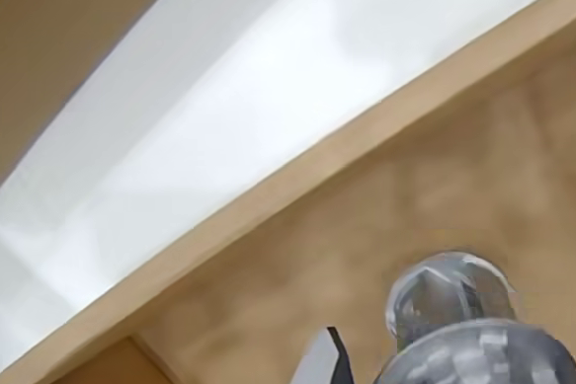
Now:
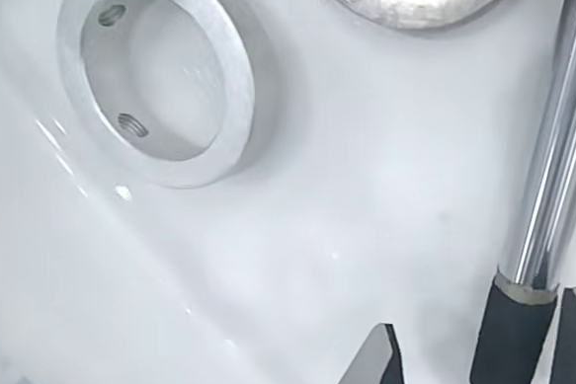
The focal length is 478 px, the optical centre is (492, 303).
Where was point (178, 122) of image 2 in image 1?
out of view
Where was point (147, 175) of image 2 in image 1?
out of view
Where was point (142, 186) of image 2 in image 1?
out of view
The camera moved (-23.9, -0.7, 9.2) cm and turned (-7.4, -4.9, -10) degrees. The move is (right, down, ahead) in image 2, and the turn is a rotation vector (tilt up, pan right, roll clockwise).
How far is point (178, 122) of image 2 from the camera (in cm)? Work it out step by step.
In image 1: out of view, so can't triangulate
Depth by eye: about 13.1 cm
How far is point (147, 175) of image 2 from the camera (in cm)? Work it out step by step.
In image 1: out of view, so can't triangulate
Depth by eye: about 12.5 cm
